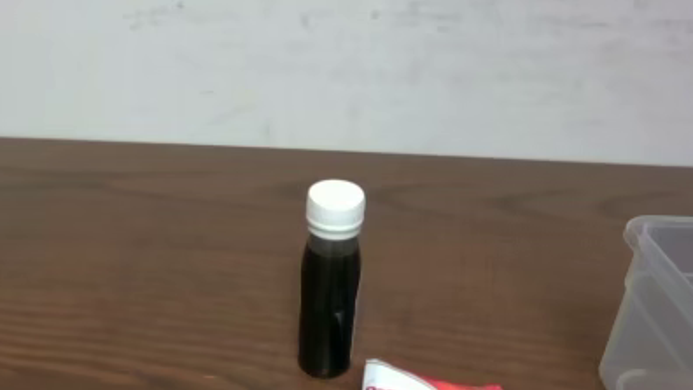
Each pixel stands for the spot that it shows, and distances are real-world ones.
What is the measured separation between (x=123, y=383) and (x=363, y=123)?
14.91 inches

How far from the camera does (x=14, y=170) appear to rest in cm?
53.7

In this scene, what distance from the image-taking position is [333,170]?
22.84 inches

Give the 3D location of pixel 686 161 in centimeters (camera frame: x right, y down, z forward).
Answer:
(34.7, -3.2, 63.6)

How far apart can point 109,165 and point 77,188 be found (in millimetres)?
53

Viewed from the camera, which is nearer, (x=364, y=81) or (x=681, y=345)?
(x=681, y=345)

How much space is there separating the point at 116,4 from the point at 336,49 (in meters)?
0.220

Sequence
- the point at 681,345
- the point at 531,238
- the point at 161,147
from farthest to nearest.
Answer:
the point at 161,147, the point at 531,238, the point at 681,345

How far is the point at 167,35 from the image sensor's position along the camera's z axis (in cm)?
56.0

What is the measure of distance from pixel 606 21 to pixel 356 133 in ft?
0.822

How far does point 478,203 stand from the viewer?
53.5 cm

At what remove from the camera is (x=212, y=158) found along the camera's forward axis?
589 mm

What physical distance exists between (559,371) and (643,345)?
0.197ft

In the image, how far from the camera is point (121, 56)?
0.568m

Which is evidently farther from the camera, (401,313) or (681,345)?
(401,313)

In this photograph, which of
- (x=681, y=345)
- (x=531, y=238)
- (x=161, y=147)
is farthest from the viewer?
(x=161, y=147)

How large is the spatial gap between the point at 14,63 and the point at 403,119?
0.412m

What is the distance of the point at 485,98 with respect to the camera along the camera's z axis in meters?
0.599

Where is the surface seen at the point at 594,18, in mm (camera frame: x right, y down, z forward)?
(224, -161, 566)

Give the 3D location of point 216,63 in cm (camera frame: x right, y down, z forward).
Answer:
(-13.3, -13.2, 57.4)

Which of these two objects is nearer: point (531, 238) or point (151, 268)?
point (151, 268)

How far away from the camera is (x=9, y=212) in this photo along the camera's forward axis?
465 mm

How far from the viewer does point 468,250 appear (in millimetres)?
464
